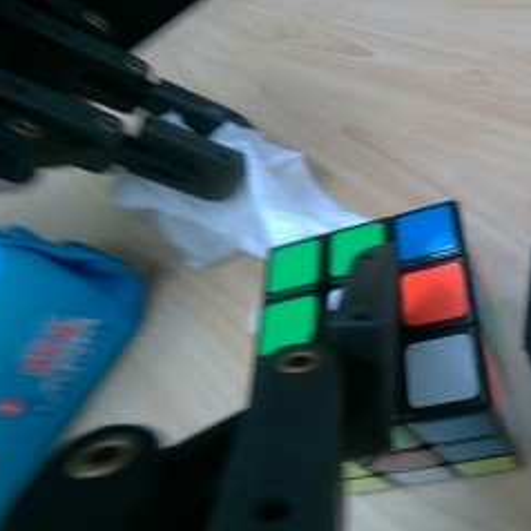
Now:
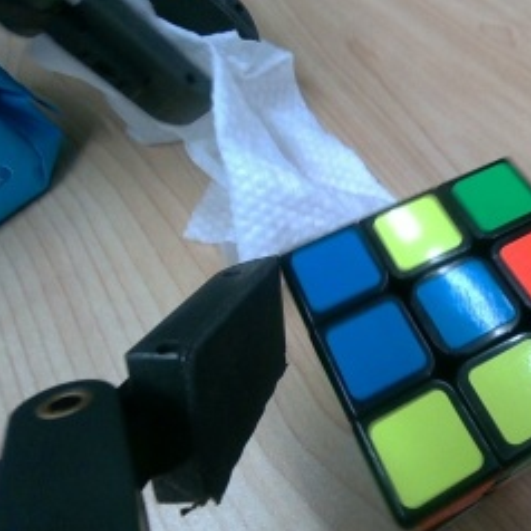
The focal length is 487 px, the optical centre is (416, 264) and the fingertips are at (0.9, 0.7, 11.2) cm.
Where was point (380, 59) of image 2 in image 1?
[375, 134]
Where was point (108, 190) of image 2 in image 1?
[184, 316]
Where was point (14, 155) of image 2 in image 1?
[106, 308]
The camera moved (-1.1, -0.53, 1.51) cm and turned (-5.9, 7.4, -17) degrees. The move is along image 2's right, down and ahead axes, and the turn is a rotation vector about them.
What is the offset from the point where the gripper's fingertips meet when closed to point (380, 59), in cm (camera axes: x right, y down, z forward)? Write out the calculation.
Same point in image 1: (375, 134)
Lens distortion: small
Without the rotation = (375, 134) rotated by (5.9, -7.4, 17) degrees = (359, 61)
Parallax in x = 359 − 380 = -21 px
Pixels from centre = 359 − 416 = -57 px
Depth = (focal length × move right − pixels from centre × move ahead) / parallax = (487 × (-1.1) − (-57) × 1.51) / (-21) = (-535.7 − (-86.07)) / (-21) = -449.63 / (-21) = 21.4 cm
Right of the camera = (x − centre x) × depth / focal length = (380 − 416) × 21.4 / 487 = -1.6 cm
Down from the camera = (y − centre y) × depth / focal length = (59 − 264) × 21.4 / 487 = -9.0 cm
Offset = (right, down, depth) − fingertips = (-1.6, -9.0, 21.4) − (0.9, 0.7, 11.2) = (-2.5, -9.7, 10.2) cm
If I closed now, would that point be between the fingertips? no
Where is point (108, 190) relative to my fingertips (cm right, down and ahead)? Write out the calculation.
Same point in image 1: (184, 316)
Lens distortion: small
Without the rotation = (184, 316) rotated by (5.9, -7.4, 17) degrees = (104, 183)
Parallax in y = 183 − 190 = -7 px, too small to triangulate
Depth by eye ≈ 18.2 cm
Right of the camera = (x − centre x) × depth / focal length = (108 − 416) × 18.2 / 487 = -11.5 cm
Down from the camera = (y − centre y) × depth / focal length = (190 − 264) × 18.2 / 487 = -2.8 cm
Offset = (right, down, depth) − fingertips = (-11.5, -2.8, 18.2) − (0.9, 0.7, 11.2) = (-12.4, -3.5, 7.0) cm
If I closed now, would that point be between the fingertips? no
